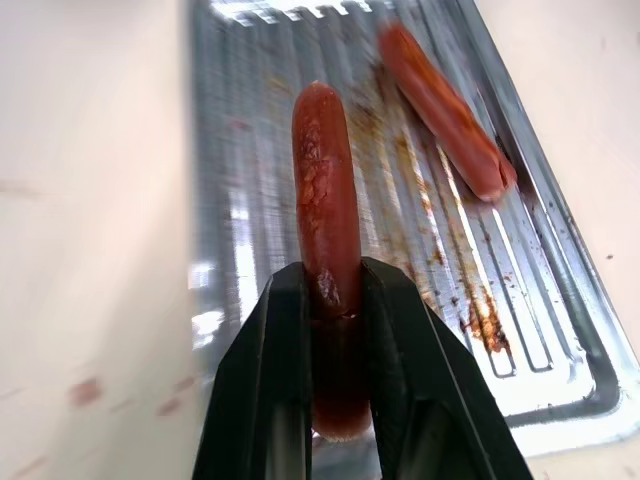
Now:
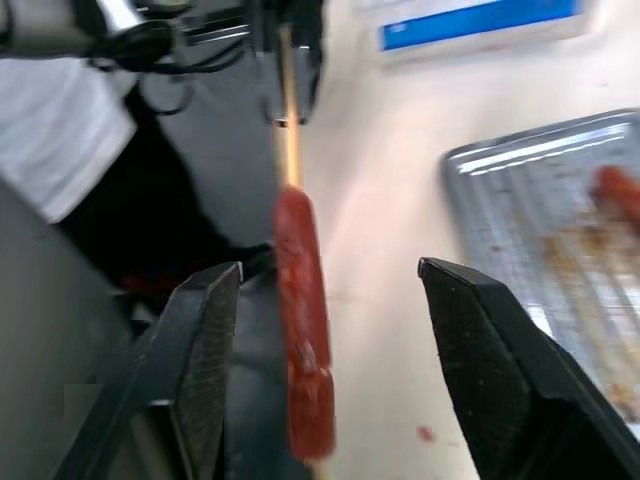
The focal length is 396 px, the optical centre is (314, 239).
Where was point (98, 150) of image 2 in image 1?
out of view
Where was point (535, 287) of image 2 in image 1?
[280, 182]
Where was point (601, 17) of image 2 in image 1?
out of view
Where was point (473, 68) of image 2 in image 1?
out of view
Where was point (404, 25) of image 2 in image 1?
out of view
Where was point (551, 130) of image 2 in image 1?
out of view
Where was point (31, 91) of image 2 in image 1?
out of view
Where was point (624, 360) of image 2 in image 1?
hidden
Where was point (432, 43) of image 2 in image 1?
out of view
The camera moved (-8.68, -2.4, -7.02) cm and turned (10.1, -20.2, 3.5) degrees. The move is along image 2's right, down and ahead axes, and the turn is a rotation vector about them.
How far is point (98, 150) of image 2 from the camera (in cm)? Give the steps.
In image 1: out of view, so can't triangulate
Estimated depth ≈ 53.8 cm
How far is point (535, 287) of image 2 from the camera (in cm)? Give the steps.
In image 1: (280, 182)
Lens distortion: small
With the camera's turn undone = (280, 182) rotated by (-10.1, 20.2, -3.5) degrees = (421, 250)
Disparity in x = 421 - 535 = -114 px
Pixels from centre = 421 - 314 = 107 px
Depth = (focal length · move right - pixels from centre · move ahead) / disparity = (396 · (-8.68) - 107 · (-7.02)) / (-114) = (-3437.28 - (-751.14)) / (-114) = -2686.14 / (-114) = 23.6 cm
